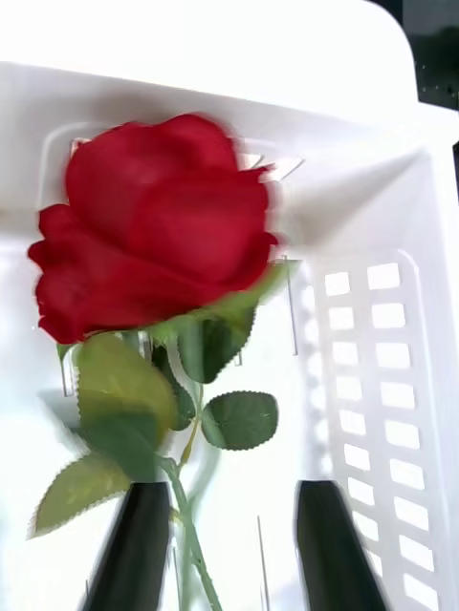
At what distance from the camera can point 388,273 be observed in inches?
9.18

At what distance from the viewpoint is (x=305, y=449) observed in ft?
0.91

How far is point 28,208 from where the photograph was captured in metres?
0.19

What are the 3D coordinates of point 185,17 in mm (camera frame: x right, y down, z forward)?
(-28, -207, 265)

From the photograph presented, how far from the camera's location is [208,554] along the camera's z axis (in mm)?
240

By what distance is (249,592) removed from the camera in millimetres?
247

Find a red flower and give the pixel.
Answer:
(154,225)

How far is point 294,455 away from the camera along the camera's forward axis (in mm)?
272

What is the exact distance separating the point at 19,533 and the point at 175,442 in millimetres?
94

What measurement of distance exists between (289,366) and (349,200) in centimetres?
12.2

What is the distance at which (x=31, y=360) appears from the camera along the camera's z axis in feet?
0.68

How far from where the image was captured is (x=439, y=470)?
218mm

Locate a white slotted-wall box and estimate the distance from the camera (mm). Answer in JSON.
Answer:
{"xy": [383, 383], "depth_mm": 244}

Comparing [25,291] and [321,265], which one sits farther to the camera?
[321,265]

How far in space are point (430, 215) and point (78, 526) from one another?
263mm

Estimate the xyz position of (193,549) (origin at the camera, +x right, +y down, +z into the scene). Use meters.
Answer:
(-0.020, 0.154, 0.235)

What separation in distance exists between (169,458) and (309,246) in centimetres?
17.9

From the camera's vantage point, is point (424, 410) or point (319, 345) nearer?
point (424, 410)
